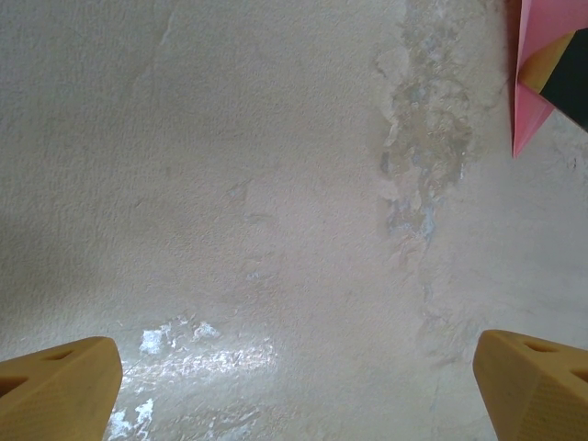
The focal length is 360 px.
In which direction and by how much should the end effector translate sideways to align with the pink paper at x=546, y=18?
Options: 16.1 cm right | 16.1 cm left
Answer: 16.1 cm right
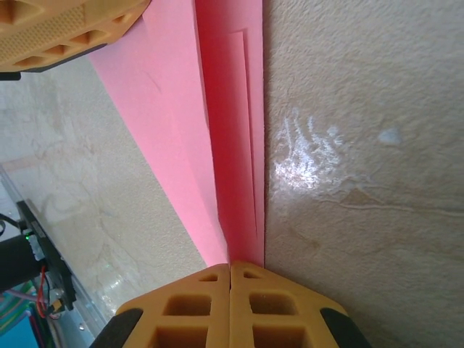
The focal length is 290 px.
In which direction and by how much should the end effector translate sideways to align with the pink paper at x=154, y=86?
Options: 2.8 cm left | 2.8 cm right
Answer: 2.8 cm left
